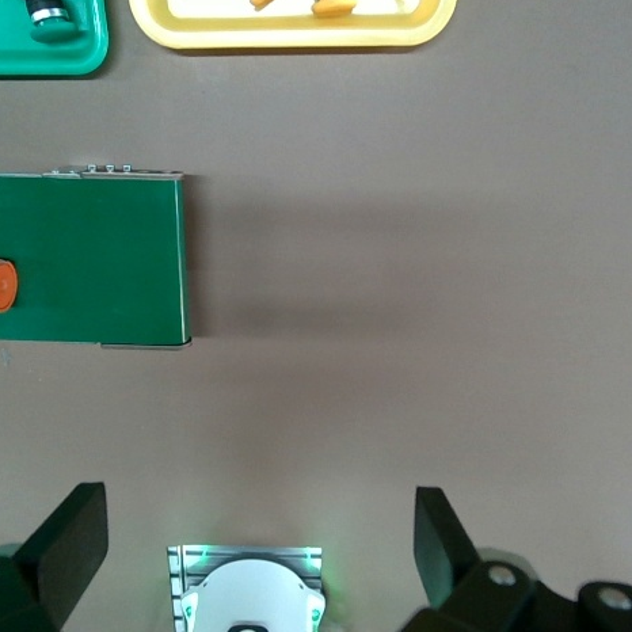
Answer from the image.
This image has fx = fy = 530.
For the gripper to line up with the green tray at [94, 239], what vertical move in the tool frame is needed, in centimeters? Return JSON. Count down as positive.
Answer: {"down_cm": -8.6}
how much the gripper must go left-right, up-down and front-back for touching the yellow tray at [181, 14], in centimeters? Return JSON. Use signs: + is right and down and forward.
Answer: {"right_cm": -8.8, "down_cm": -27.7, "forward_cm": 31.6}
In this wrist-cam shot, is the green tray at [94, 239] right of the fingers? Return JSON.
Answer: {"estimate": false}
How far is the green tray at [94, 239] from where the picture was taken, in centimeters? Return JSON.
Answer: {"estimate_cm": 44.9}
